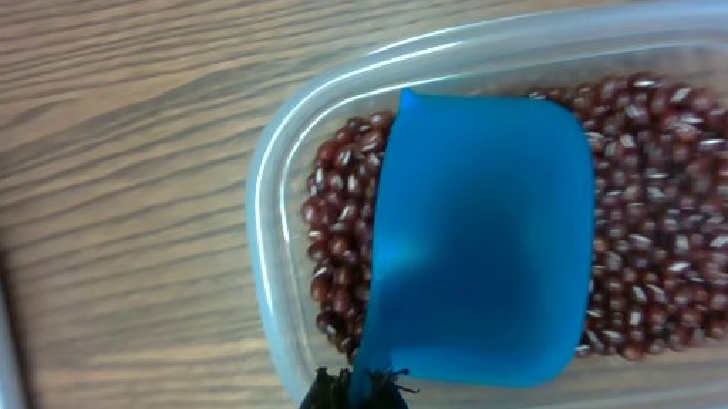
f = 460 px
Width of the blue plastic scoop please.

Looks like 6.0 cm.

